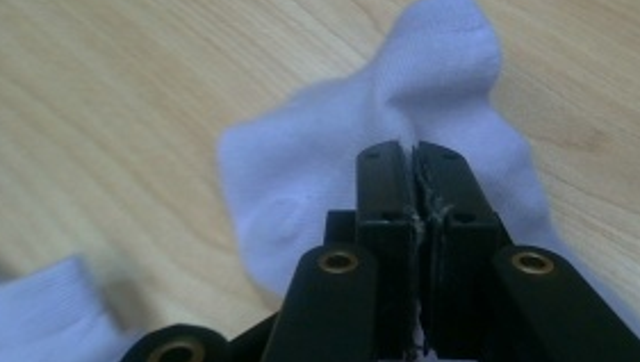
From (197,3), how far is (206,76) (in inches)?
1.38

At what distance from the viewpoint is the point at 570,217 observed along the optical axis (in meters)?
0.135

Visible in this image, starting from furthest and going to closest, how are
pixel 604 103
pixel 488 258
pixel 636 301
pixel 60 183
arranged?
1. pixel 60 183
2. pixel 604 103
3. pixel 636 301
4. pixel 488 258

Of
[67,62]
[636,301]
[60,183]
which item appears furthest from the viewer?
[67,62]

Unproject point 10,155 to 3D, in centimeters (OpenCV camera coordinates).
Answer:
(-10.6, -0.9, 17.8)

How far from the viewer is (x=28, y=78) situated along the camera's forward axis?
19.1cm

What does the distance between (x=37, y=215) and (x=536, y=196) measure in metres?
0.154

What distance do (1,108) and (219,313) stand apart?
0.117 metres

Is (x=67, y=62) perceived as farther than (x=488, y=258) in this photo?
Yes

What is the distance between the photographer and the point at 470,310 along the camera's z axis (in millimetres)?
76

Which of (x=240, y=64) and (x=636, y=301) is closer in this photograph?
(x=636, y=301)

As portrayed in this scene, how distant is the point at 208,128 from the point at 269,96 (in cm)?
2.3

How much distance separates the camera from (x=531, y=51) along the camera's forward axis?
15.9 centimetres

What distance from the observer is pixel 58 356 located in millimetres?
134

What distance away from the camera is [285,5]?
0.604 feet

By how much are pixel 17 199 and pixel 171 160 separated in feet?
0.175

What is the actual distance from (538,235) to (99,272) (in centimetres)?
12.7

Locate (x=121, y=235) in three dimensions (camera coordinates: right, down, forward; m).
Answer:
(-0.061, 0.017, 0.159)

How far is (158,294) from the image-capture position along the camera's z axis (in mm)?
149

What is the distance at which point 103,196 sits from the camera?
0.542ft

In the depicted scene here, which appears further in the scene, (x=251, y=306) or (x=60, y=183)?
(x=60, y=183)

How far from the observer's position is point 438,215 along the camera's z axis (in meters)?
0.077

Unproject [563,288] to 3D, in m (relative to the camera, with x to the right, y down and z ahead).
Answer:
(0.032, 0.014, 0.063)
